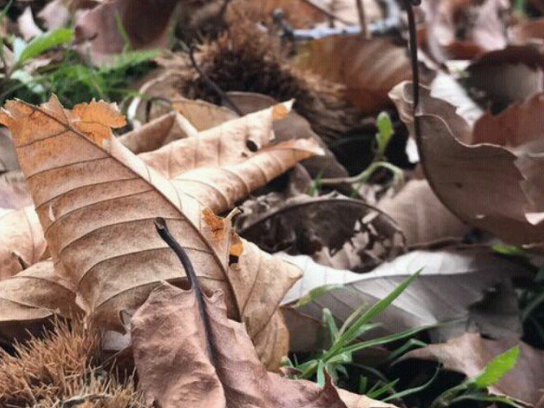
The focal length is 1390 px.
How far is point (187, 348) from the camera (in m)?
0.319
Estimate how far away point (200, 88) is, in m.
0.460
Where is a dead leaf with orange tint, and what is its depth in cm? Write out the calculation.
Position in the image: (132, 201)
Opposite edges: (7, 123), (292, 277)
Apparent size = √((292 - 7)² + (277 - 123)²) = 324 px
True size ≈ 7.9 cm
Depth = focal length · true size / apparent size = 1390 · 7.9 / 324 = 33.9 cm
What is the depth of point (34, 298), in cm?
35.0
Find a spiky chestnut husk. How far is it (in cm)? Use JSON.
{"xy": [4, 406], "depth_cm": 31.9}
